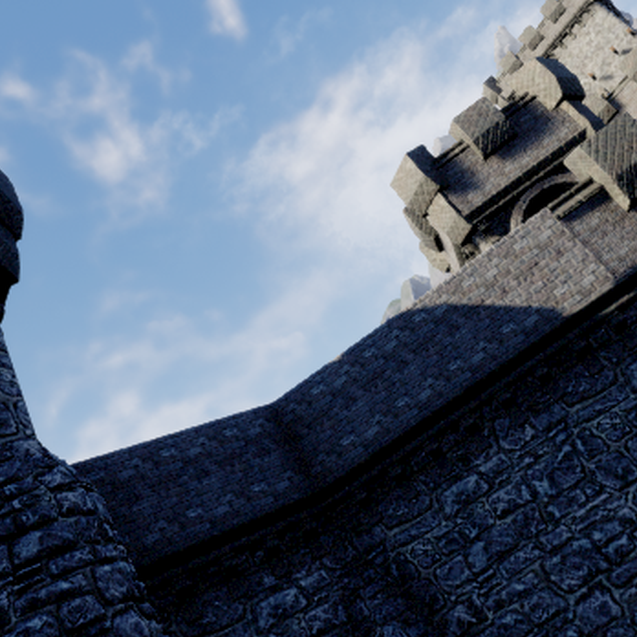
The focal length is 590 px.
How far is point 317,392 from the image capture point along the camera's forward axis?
47.3ft

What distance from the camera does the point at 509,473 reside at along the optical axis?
12.6 metres

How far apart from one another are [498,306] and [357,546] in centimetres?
645

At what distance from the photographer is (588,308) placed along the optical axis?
502 inches

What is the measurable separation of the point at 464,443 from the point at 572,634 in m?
4.32

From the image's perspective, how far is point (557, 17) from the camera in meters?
48.8

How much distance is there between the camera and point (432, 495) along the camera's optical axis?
42.9ft

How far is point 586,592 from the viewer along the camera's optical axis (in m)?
11.3

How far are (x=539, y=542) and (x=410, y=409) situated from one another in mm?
3926

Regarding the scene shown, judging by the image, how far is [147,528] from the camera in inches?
466

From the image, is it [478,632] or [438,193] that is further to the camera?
[438,193]

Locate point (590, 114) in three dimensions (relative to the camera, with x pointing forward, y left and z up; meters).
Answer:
(19.09, -9.03, 6.69)

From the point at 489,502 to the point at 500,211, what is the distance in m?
10.3

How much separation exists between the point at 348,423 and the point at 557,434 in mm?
4731

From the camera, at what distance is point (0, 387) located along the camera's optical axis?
1053 cm

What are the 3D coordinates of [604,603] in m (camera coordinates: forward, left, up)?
(11.18, -5.76, -5.71)

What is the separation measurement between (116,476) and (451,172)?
46.8ft

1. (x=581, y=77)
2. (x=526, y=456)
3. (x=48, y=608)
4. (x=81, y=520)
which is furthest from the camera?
(x=581, y=77)

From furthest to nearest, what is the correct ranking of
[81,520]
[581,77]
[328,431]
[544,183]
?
[581,77]
[544,183]
[328,431]
[81,520]

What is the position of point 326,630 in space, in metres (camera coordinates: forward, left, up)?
(11.99, -0.21, -6.54)

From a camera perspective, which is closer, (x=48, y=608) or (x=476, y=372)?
(x=48, y=608)

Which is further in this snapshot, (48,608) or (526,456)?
(526,456)

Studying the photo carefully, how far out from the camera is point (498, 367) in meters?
13.0
